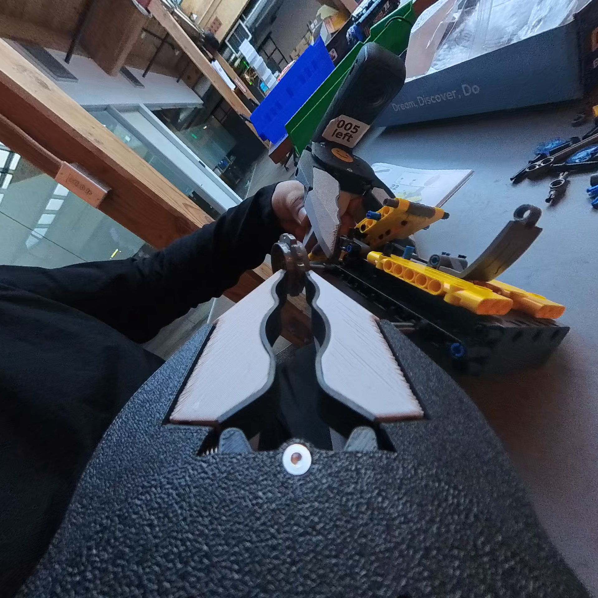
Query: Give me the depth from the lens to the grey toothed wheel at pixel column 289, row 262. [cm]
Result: 14.6 centimeters
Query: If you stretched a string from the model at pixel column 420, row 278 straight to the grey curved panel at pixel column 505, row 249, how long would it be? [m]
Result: 0.039 meters
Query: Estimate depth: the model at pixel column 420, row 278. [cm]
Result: 11.9 centimeters
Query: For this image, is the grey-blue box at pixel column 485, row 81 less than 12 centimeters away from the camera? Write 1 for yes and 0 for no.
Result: 0
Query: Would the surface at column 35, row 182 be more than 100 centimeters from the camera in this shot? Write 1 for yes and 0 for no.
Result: 1
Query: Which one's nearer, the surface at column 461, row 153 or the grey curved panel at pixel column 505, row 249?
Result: the grey curved panel at pixel column 505, row 249
